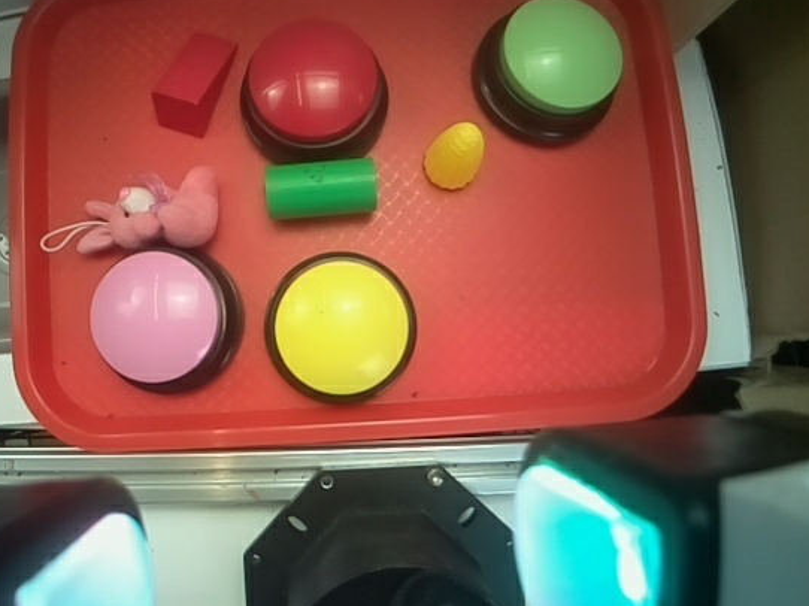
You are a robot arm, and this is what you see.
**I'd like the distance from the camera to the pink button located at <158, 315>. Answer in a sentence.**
The camera is separated from the pink button located at <158, 315> by 10.0 in.

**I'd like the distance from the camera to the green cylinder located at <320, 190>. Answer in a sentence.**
The camera is separated from the green cylinder located at <320, 190> by 10.4 in.

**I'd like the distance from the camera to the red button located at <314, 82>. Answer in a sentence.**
The camera is separated from the red button located at <314, 82> by 10.1 in.

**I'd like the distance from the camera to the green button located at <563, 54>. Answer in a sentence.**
The camera is separated from the green button located at <563, 54> by 10.5 in.

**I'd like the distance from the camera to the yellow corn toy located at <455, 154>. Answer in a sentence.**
The camera is separated from the yellow corn toy located at <455, 154> by 10.4 in.

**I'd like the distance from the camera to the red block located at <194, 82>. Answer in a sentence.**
The camera is separated from the red block located at <194, 82> by 10.7 in.

